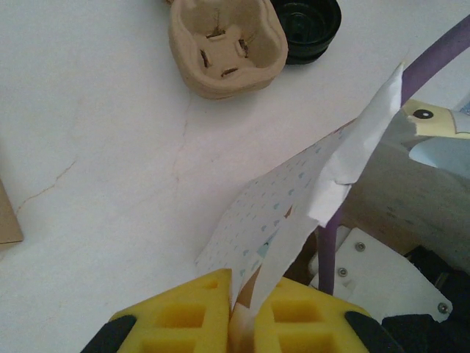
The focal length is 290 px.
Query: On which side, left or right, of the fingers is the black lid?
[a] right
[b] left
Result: a
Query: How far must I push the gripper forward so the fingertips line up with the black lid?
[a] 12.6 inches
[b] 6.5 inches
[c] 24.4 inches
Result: a
